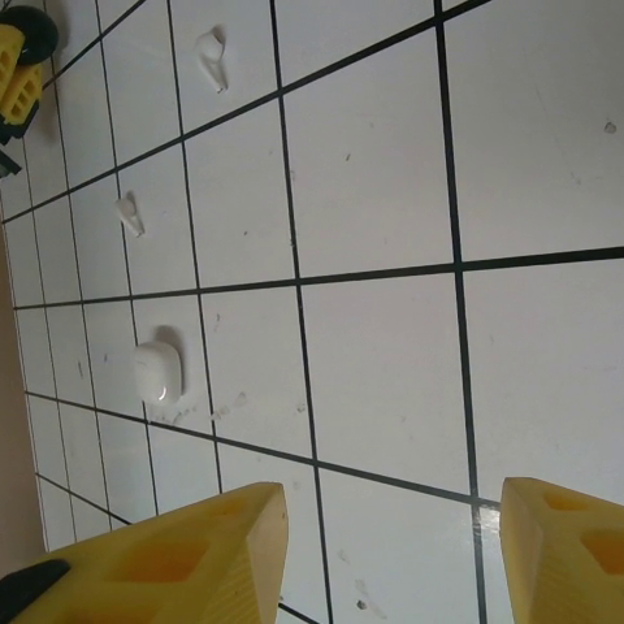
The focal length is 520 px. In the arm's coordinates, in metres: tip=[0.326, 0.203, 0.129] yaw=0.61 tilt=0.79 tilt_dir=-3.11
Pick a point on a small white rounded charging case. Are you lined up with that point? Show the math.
Small white rounded charging case: pixel (156, 371)
Where the gripper would land if it went straight down: (602, 393)
Gap right in the image ≈ -0.291 m
Gap up in the image ≈ -0.016 m, after correcting for the viewing angle (in raw pixels, the point is above the landing spot)
Image right, in the arm's axes = (cos(yaw), sin(yaw)) = (cos(0.61), sin(0.61)) = (0.820, 0.573)
Image up, in the arm's axes = (-sin(yaw), cos(yaw)) = (-0.573, 0.820)
Move = gap right * image right + gap up * image up = -0.291 * (0.820, 0.573) + (-0.016) * (-0.573, 0.820) = (-0.229, -0.180) m
New position = tip + move = (0.326, 0.203) + (-0.229, -0.180) = (0.097, 0.023) m
Distance to move = sqrt((-0.229)^2 + (-0.180)^2) = 0.291 m
Lined up (within 0.02 m)? 0.291 >= 0.02, so no
